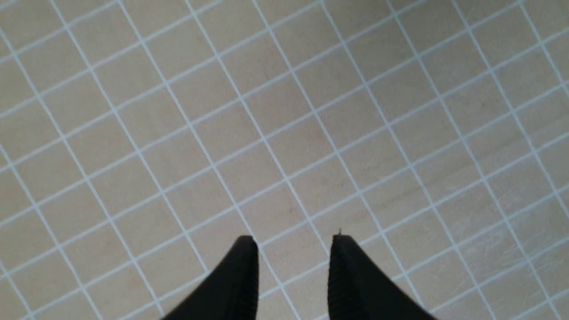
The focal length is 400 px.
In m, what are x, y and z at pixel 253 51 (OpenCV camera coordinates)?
(-0.028, -0.094, 0.331)

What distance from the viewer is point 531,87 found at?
33.6 centimetres

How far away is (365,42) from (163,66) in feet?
0.55

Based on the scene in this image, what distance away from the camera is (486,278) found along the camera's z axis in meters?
0.34

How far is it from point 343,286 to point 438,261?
26.9 cm

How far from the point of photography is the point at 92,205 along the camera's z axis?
33.1 centimetres

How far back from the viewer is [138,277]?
332 millimetres

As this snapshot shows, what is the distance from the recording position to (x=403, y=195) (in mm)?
334

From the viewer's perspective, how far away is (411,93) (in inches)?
13.13

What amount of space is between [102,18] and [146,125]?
9.4cm

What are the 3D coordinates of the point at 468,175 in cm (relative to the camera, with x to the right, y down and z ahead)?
(15.1, 0.9, 33.6)

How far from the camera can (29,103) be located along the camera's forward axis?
32.9 centimetres

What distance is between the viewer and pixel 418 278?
0.34 m

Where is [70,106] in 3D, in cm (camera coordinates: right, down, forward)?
(-17.6, -4.8, 33.0)

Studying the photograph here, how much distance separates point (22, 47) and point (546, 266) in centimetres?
47.1

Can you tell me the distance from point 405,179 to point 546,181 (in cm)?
11.9

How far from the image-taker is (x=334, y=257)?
108mm

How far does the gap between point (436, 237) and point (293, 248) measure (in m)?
0.12
